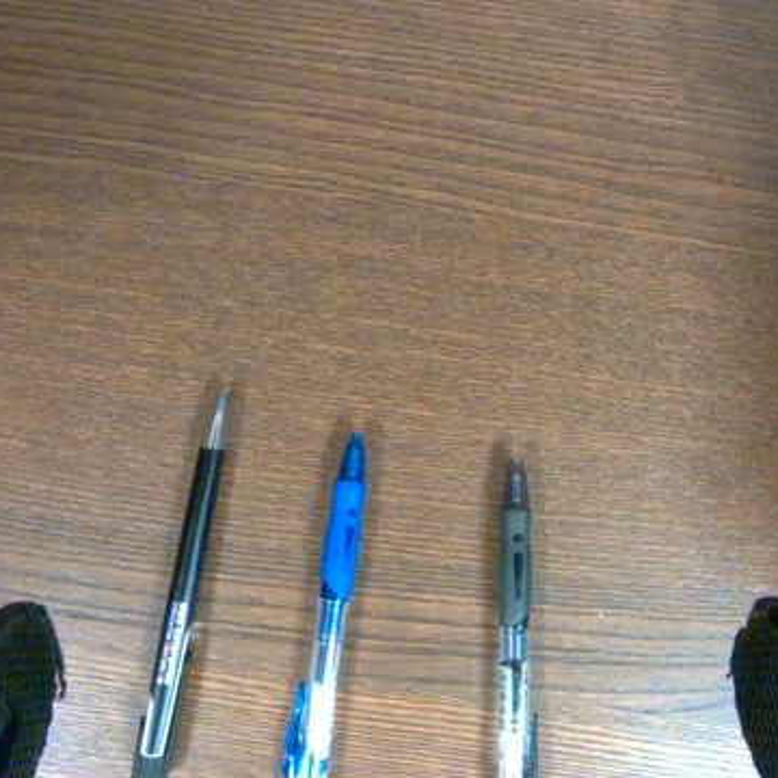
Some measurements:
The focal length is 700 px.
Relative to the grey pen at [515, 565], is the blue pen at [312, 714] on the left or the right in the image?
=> left
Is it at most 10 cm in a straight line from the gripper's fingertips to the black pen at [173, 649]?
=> no
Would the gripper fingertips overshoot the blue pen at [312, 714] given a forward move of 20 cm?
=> yes
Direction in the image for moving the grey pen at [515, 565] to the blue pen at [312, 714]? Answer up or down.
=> down
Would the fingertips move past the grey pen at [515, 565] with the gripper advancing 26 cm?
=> yes
